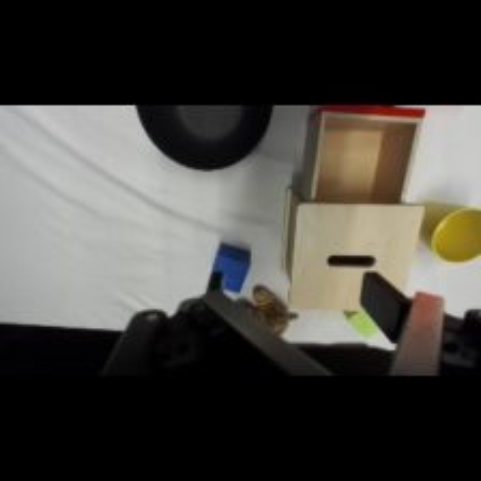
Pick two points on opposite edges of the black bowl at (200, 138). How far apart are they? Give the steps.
Physical size ≈ 14.7 cm
Opposite edges: (151, 137), (260, 137)
Size in pixels = 260 − 151 = 109 px
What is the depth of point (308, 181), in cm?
35.2
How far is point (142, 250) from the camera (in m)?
0.472
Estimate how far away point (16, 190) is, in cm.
44.3
